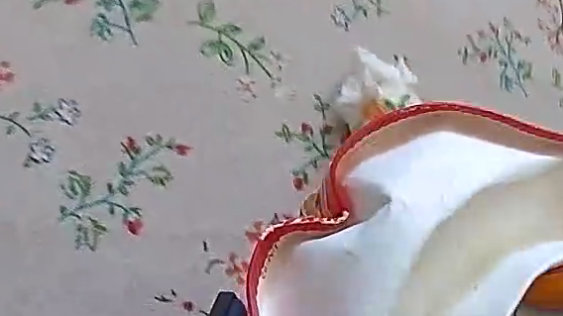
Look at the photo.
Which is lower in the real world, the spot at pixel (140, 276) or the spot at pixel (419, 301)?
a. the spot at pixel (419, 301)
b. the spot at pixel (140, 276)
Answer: b
